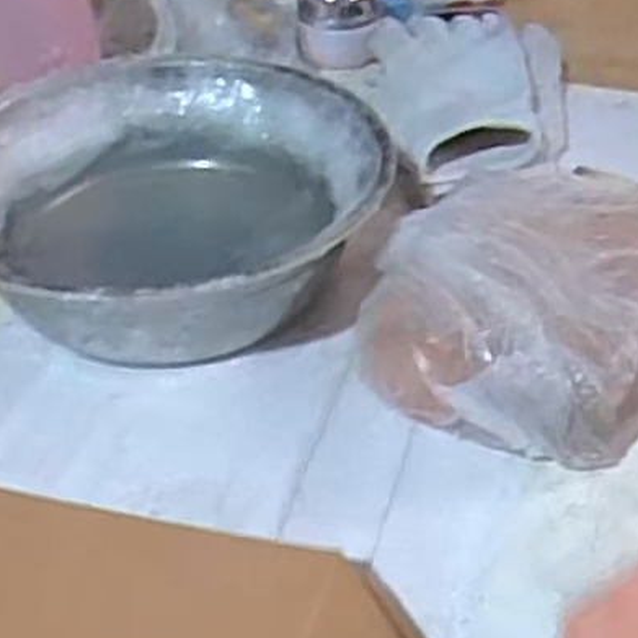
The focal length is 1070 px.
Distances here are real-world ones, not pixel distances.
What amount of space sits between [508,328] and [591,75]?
1.207 ft

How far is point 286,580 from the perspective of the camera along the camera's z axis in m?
0.394

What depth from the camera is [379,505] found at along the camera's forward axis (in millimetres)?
450

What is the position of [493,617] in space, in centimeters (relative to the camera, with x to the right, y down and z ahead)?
(6.7, 11.4, 40.1)

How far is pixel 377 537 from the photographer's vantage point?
0.435m

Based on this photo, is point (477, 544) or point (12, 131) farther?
point (12, 131)

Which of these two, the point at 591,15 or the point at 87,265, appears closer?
the point at 87,265

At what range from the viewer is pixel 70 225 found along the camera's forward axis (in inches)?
22.48

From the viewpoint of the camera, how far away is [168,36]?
0.755m

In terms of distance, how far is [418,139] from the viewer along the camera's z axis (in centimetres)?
63.8

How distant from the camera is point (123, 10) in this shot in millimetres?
732

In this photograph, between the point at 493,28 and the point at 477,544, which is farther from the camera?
the point at 493,28

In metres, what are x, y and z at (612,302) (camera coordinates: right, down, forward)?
(0.131, -0.007, 0.469)

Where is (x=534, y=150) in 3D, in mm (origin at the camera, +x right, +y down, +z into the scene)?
(126, -98, 620)

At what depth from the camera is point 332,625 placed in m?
0.369

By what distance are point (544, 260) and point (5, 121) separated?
0.999ft

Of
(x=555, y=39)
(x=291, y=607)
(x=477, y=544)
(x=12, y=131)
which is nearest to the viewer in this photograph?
(x=291, y=607)

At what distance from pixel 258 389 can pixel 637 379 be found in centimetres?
17.7

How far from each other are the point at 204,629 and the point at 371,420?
0.147 metres

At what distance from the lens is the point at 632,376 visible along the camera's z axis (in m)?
0.434

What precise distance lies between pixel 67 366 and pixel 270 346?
3.90 inches

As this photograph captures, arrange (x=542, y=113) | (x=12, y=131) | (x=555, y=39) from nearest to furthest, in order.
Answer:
(x=12, y=131), (x=542, y=113), (x=555, y=39)

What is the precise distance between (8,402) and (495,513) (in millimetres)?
235
